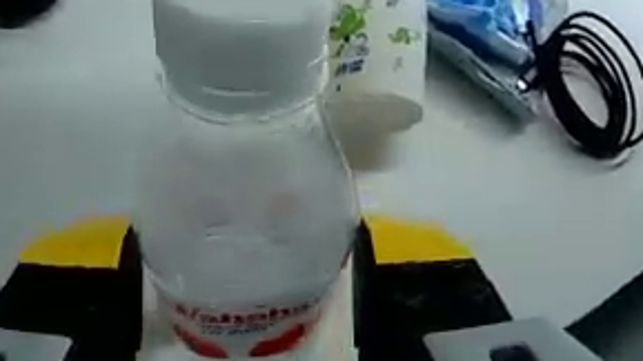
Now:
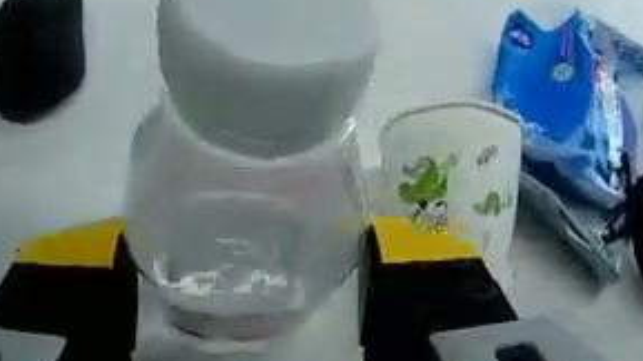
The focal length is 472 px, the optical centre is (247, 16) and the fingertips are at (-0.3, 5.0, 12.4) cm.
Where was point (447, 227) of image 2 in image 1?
[367, 51]
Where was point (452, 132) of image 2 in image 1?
out of view
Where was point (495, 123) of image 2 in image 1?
out of view
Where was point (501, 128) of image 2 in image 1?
out of view
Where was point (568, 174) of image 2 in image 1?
[476, 33]
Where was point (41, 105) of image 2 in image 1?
[30, 13]
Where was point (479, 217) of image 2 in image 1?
[392, 44]
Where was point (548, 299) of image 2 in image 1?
[470, 139]
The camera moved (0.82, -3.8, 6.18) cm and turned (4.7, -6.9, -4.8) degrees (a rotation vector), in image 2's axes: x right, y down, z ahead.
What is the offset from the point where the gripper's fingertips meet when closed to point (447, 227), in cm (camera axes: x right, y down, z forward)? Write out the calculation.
Match in image 1: (367, 51)
Lens distortion: too large to triangulate
Depth by eye ≈ 15.7 cm
Right of the camera ≈ 7.7 cm
Down from the camera ≈ 8.2 cm
From the fingertips = (right, down, depth) - fingertips = (7.7, 8.2, 15.7) - (-0.3, 5.0, 12.4) = (8.0, 3.2, 3.3) cm
Between the fingers? no
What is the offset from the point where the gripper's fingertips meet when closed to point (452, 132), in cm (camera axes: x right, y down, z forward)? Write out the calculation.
Match in image 1: out of view, so can't triangulate
Depth by eye ≈ 18.1 cm
Right of the camera ≈ 8.7 cm
Down from the camera ≈ 4.9 cm
From the fingertips = (right, down, depth) - fingertips = (8.7, 4.9, 18.1) - (-0.3, 5.0, 12.4) = (9.0, -0.1, 5.7) cm
Between the fingers? no
